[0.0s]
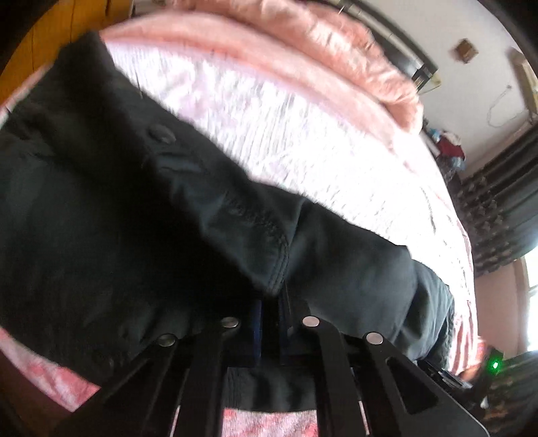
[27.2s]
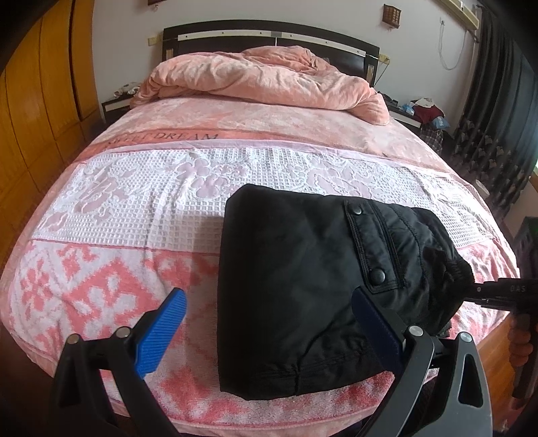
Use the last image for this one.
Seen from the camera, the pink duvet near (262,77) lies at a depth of 742 mm.
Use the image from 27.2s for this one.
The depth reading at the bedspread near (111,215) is 314 mm.
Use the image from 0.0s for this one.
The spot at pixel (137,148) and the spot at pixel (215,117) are 162 mm apart.
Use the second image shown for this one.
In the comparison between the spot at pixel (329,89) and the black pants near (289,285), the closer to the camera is the black pants near (289,285).
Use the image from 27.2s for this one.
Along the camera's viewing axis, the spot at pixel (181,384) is 169 mm out.
